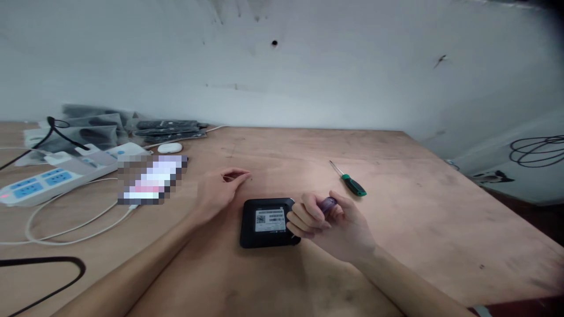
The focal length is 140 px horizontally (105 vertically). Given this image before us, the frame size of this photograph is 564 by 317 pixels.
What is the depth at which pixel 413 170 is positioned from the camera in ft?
1.46

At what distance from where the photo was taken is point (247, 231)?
0.26 meters

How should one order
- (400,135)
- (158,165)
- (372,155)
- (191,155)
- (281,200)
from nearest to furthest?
(281,200) → (158,165) → (191,155) → (372,155) → (400,135)

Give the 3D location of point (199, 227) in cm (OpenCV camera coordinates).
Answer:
(-13.2, 14.4, 22.2)

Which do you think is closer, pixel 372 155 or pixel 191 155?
pixel 191 155

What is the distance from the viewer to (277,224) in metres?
0.27

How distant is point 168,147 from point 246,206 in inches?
13.12

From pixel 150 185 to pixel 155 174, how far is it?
0.121ft

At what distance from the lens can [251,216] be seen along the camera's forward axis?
27.4 cm

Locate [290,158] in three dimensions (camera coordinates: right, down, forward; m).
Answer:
(0.028, -0.003, 0.422)

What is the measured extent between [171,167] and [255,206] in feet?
0.91

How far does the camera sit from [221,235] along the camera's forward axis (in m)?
0.27

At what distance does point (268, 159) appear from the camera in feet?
1.35

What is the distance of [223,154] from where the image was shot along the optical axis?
421 millimetres

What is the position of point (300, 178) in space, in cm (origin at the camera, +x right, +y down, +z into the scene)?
(5.2, 6.7, 37.5)

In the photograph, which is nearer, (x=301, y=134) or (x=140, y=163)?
(x=140, y=163)

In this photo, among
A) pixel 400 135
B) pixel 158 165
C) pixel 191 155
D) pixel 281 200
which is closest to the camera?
pixel 281 200

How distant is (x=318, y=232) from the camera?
0.677 feet

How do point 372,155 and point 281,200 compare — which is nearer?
point 281,200

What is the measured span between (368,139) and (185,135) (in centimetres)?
66.2

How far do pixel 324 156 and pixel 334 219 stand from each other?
0.913 feet

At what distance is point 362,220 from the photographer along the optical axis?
0.622 feet

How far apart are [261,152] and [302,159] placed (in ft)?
0.43
